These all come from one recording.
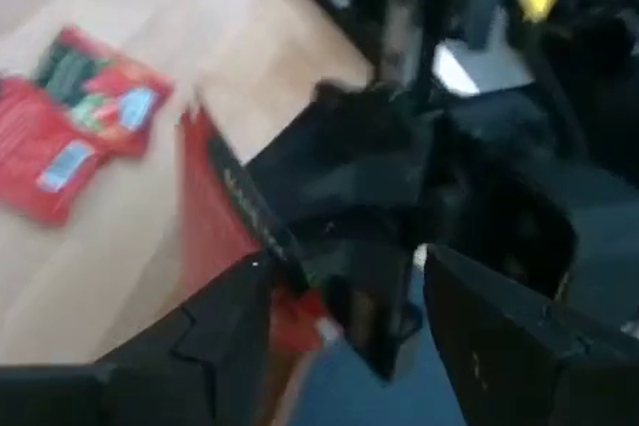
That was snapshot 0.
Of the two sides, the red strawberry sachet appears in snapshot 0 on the left.
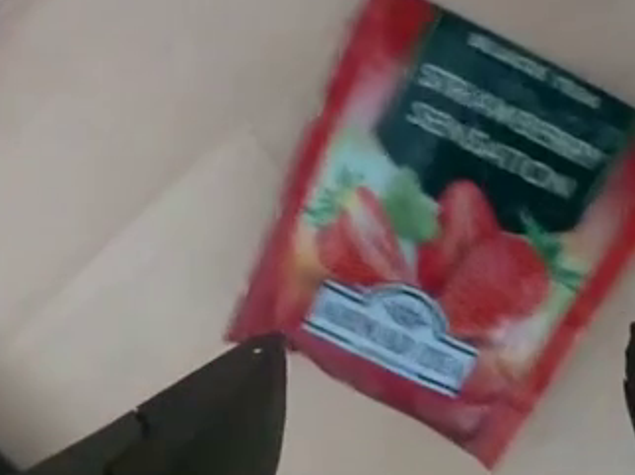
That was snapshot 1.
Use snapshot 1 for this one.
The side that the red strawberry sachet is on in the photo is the right.
